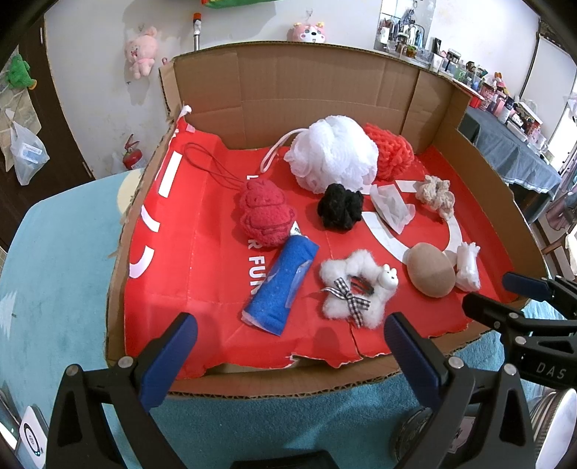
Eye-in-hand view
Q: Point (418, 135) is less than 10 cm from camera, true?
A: no
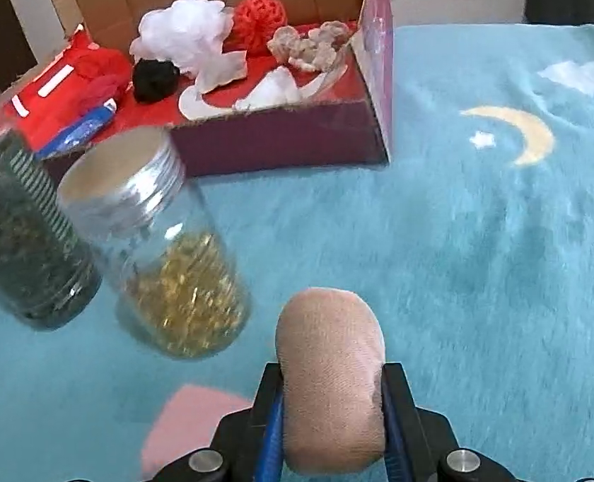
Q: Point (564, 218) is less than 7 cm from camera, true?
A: no
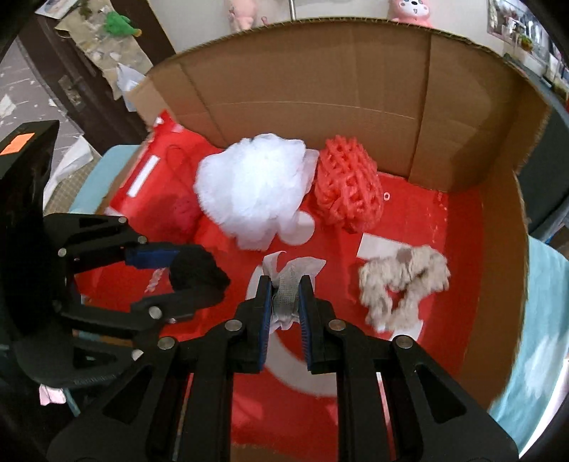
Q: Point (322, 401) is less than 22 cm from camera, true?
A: yes
